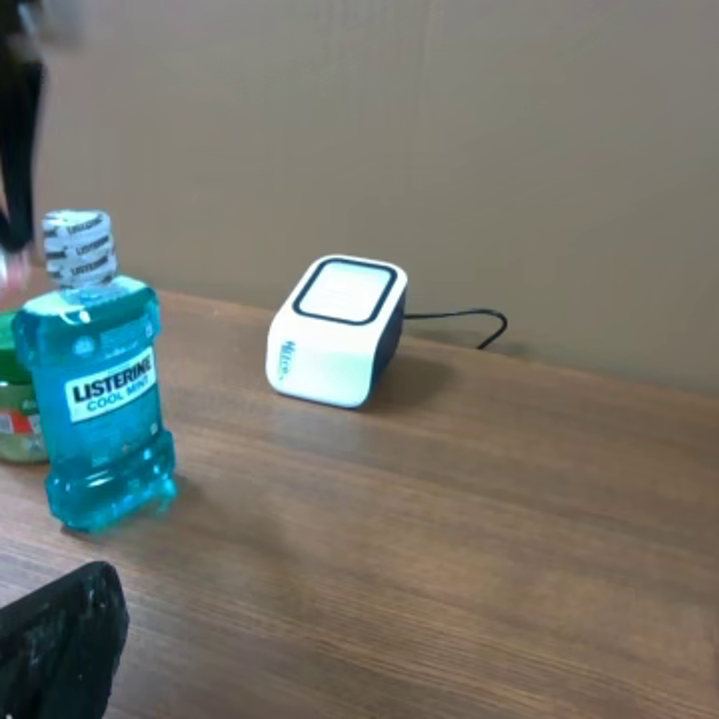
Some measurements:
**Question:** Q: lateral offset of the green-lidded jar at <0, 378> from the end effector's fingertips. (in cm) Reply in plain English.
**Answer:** It comes to 26.2cm to the left.

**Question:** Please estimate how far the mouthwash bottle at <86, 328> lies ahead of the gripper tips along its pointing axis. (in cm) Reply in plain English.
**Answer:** 22.8cm forward.

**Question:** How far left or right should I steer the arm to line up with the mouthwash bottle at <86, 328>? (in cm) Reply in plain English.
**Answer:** 17.8cm to the left, approximately.

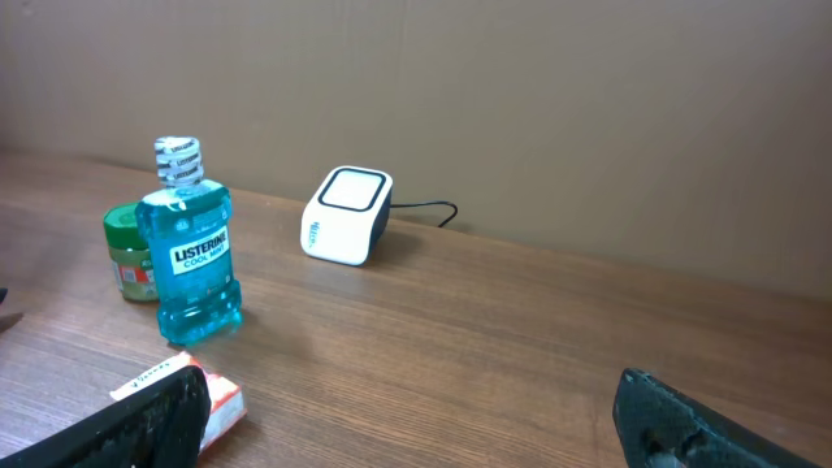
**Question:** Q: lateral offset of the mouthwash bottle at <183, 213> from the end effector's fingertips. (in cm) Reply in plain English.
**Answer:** It comes to 17.8cm to the left.

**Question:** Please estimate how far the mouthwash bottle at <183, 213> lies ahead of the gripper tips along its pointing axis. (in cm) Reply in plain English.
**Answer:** 22.8cm forward.

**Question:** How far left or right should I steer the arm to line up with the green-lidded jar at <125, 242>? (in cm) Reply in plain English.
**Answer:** 26.4cm to the left, approximately.

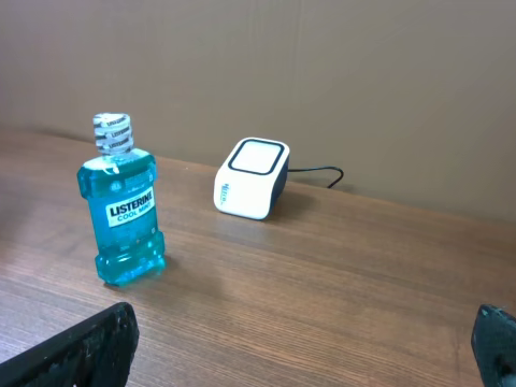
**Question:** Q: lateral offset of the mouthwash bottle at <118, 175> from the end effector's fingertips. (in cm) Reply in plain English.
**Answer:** It comes to 17.6cm to the left.

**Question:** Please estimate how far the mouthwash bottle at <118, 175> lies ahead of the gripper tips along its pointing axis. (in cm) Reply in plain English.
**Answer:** 22.8cm forward.

